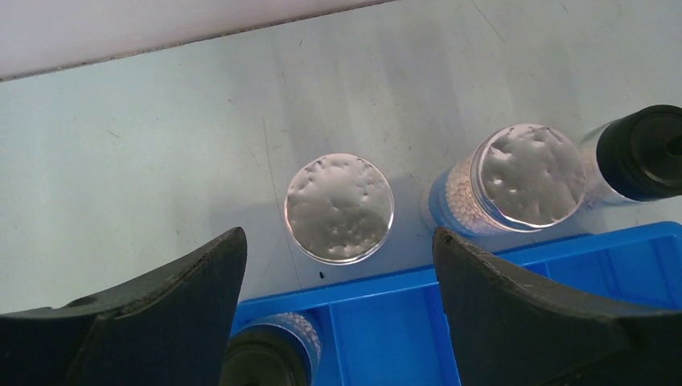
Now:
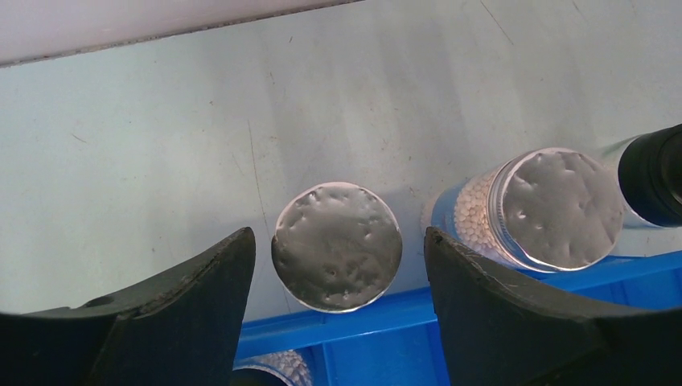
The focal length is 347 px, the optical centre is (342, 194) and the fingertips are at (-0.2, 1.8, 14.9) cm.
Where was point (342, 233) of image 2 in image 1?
[343, 195]
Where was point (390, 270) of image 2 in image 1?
[383, 226]
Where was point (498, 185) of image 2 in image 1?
[477, 156]
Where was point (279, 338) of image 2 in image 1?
[289, 300]
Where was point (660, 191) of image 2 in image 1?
[631, 167]
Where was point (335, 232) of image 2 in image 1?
[337, 194]
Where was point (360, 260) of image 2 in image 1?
[359, 218]
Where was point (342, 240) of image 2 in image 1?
[343, 201]
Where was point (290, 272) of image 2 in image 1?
[300, 228]
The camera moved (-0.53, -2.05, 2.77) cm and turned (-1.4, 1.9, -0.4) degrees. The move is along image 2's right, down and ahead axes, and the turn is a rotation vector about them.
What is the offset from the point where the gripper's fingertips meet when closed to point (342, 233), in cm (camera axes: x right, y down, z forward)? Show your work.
Same point in image 1: (343, 195)
Lens distortion: small
Corrected for the turn = (343, 195) rotated by (1.4, -1.9, 0.4) degrees = (332, 186)
Shift in y = 186 - 233 = -47 px
Pixels from centre = 186 - 194 = -8 px
Depth = (focal length * move down - pixels from centre * move ahead) / shift = (347 * (-2.05) - (-8) * 2.77) / (-47) = (-711.35 - (-22.16)) / (-47) = -689.19 / (-47) = 14.7 cm
Right of the camera = (x - centre x) * depth / focal length = (342 - 342) * 14.7 / 347 = 0.0 cm
Down from the camera = (y - centre y) * depth / focal length = (233 - 194) * 14.7 / 347 = 1.7 cm
From the fingertips = (right, down, depth) - fingertips = (0.0, 1.7, 14.7) - (-0.2, 1.8, 14.9) = (0.2, -0.1, -0.2) cm
Would closing now pinch that exact spot? yes
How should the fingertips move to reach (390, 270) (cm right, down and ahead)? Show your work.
Same point in image 1: (383, 226)
Lens distortion: small
Corrected for the turn = (383, 226) rotated by (1.4, -1.9, 0.4) degrees = (371, 218)
Shift in y = 218 - 270 = -52 px
Pixels from centre = 218 - 194 = 24 px
Depth = (focal length * move down - pixels from centre * move ahead) / shift = (347 * (-2.05) - 24 * 2.77) / (-52) = (-711.35 - 66.48) / (-52) = -777.83 / (-52) = 15.0 cm
Right of the camera = (x - centre x) * depth / focal length = (390 - 342) * 15.0 / 347 = 2.1 cm
Down from the camera = (y - centre y) * depth / focal length = (270 - 194) * 15.0 / 347 = 3.3 cm
From the fingertips = (right, down, depth) - fingertips = (2.1, 3.3, 15.0) - (-0.2, 1.8, 14.9) = (2.3, 1.5, 0.1) cm
Would closing now pinch that exact spot? maybe
